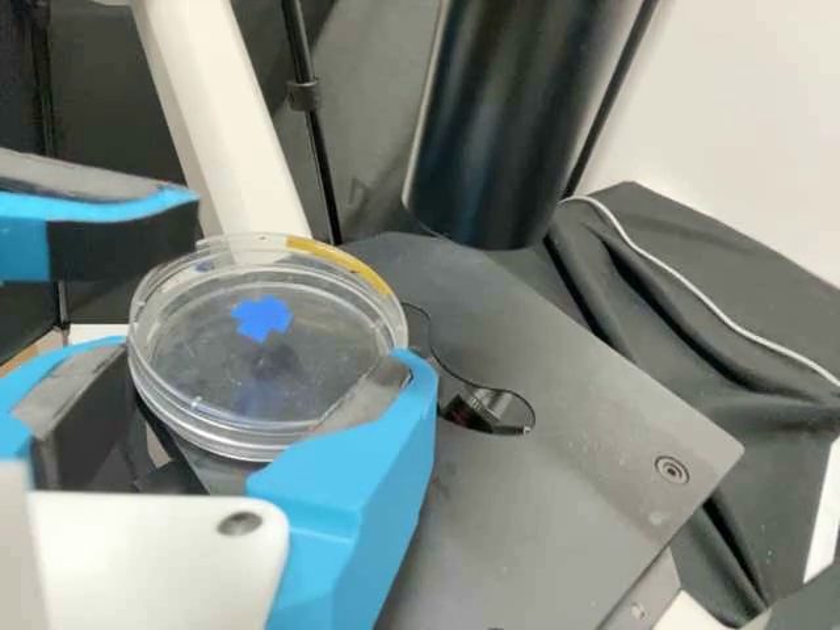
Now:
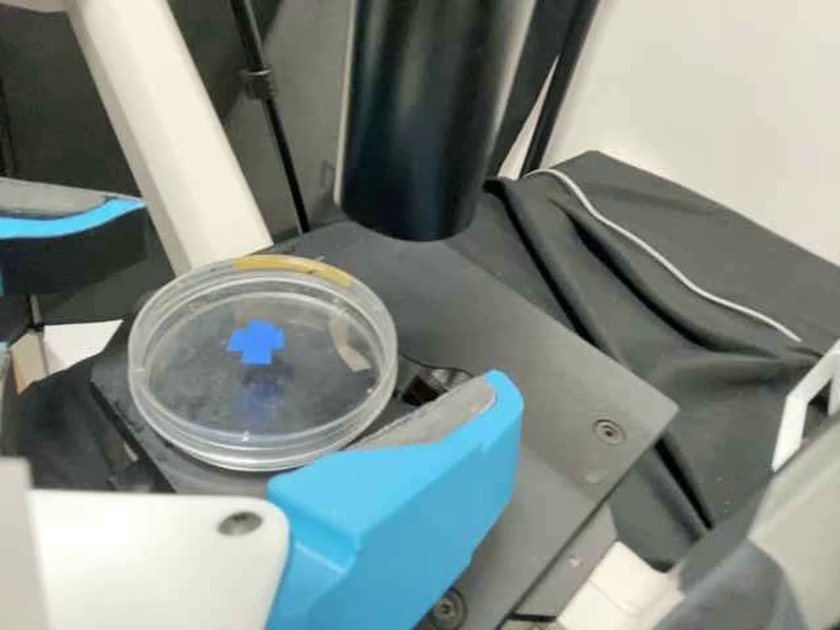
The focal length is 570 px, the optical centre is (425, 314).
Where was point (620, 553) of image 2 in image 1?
[685, 604]
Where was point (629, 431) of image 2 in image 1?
[693, 470]
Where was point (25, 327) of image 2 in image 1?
[51, 324]
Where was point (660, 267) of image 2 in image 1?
[699, 301]
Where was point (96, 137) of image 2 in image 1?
[137, 141]
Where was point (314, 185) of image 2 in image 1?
[344, 200]
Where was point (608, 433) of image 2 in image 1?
[671, 472]
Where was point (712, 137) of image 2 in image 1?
[754, 173]
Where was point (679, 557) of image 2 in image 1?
[718, 609]
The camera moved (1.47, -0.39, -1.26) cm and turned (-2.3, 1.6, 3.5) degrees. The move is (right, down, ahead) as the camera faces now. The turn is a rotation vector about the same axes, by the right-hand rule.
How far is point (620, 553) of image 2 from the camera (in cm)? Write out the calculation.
Match in image 1: (685, 604)
Lens distortion: small
With the camera's turn undone = (685, 604) rotated by (2.3, -1.6, -3.5) degrees = (677, 557)
Parallax in x = 677 − 620 = 57 px
Pixels from centre = 677 − 425 = 252 px
Depth = (focal length × move right − pixels from centre × move ahead) / parallax = (570 × 1.47 − 252 × (-1.26)) / 57 = (837.9 − (-317.52)) / 57 = 1155.42 / 57 = 20.3 cm
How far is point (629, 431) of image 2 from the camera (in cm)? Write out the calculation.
Match in image 1: (693, 470)
Lens distortion: small
With the camera's turn undone = (693, 470) rotated by (2.3, -1.6, -3.5) degrees = (679, 428)
Parallax in x = 679 − 629 = 50 px
Pixels from centre = 679 − 425 = 254 px
Depth = (focal length × move right − pixels from centre × move ahead) / parallax = (570 × 1.47 − 254 × (-1.26)) / 50 = (837.9 − (-320.04)) / 50 = 1157.94 / 50 = 23.2 cm
